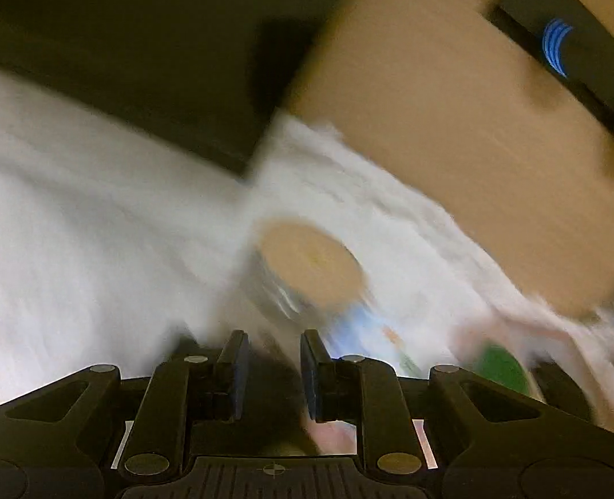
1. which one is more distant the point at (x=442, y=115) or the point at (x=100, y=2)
the point at (x=442, y=115)
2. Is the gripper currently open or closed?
The gripper is open.
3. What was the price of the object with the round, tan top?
The photo cannot show that.
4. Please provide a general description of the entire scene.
The image is a blurred view from above a white, cloth-like surface, with a black two-fingered gripper along the bottom edge. Near the centre is a clear container with a round, tan top, and a pinkish container holding green and dark items is at the lower right. A large brown surface occupies the upper right, and a dark area fills the upper left.
